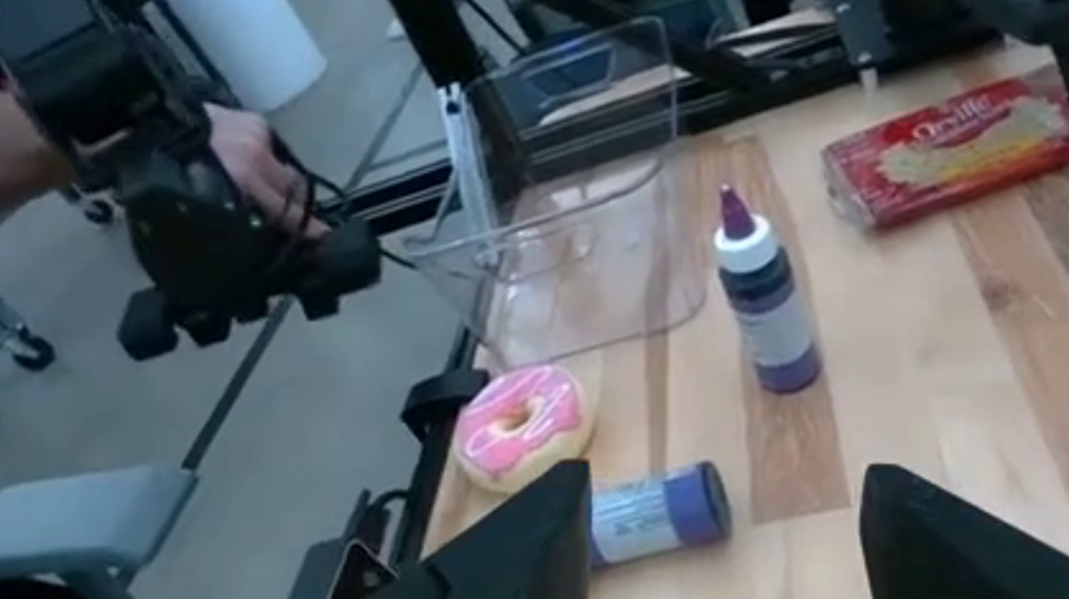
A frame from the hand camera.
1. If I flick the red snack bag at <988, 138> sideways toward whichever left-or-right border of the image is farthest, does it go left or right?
left
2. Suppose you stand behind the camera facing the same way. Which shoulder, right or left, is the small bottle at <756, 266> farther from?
left
